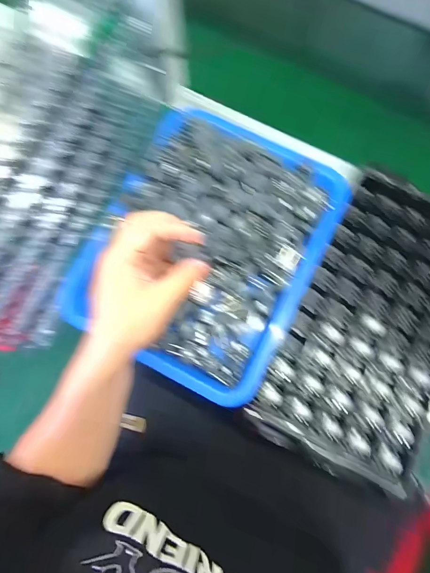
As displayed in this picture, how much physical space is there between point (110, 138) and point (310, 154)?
269 mm

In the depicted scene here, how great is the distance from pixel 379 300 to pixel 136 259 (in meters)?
0.311

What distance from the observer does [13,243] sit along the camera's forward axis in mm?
331

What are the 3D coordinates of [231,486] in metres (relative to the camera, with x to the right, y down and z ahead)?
(0.021, 0.255, 0.426)

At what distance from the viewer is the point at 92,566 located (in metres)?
0.251

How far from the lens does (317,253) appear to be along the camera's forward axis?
1.359 ft

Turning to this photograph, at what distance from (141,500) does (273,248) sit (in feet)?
1.165

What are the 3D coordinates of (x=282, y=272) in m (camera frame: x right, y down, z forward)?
(0.085, -0.018, 0.417)

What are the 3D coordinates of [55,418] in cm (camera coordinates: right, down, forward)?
(-15.9, 13.2, 33.3)

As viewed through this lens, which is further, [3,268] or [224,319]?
[224,319]

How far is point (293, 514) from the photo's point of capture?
390 millimetres

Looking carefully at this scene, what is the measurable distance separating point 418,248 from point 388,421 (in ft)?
0.730

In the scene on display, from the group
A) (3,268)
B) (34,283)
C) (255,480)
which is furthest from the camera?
(255,480)

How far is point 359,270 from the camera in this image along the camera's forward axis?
1.436 ft

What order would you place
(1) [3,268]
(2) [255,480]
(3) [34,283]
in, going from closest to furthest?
(1) [3,268] → (3) [34,283] → (2) [255,480]

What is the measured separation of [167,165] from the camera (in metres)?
0.412

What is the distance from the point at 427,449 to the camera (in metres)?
0.397

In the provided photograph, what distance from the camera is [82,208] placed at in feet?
1.272

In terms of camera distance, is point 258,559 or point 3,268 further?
point 258,559

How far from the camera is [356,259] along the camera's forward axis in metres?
0.445

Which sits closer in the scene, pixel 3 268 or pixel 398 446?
pixel 3 268

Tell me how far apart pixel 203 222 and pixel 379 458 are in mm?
335

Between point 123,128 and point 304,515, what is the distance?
49.4 cm
